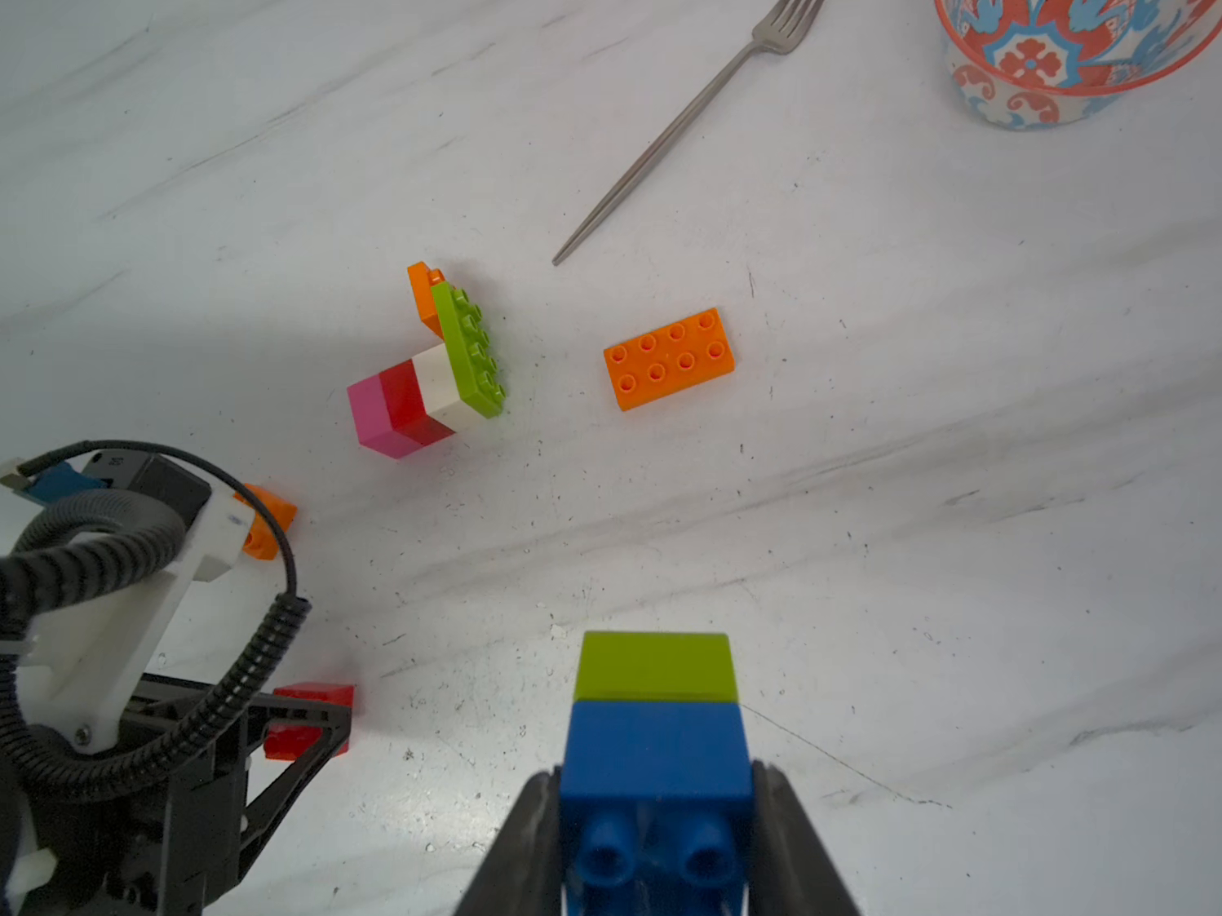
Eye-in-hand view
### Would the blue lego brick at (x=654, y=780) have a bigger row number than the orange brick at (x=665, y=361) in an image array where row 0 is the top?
yes

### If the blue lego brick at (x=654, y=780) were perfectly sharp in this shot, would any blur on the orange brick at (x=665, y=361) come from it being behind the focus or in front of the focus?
behind the focus

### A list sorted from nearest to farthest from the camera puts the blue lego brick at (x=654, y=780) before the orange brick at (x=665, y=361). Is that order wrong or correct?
correct

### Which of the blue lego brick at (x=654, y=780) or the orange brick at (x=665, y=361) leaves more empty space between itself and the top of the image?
the blue lego brick

